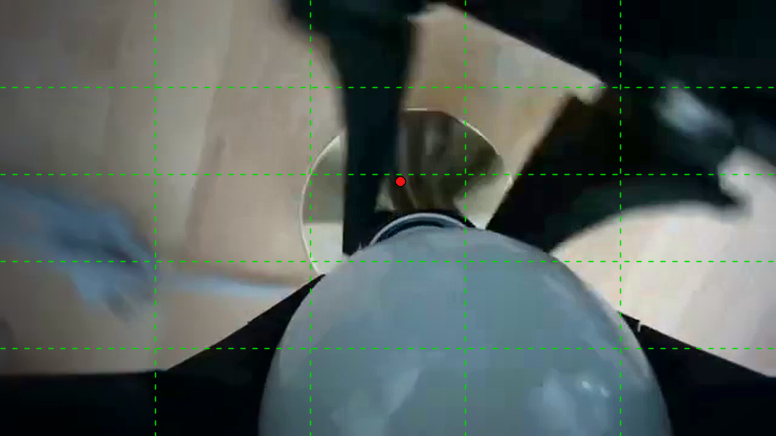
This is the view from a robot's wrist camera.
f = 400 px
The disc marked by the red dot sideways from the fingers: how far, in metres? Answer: 0.007 m to the left or so.
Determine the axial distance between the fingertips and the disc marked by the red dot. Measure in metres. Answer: Roughly 0.083 m.
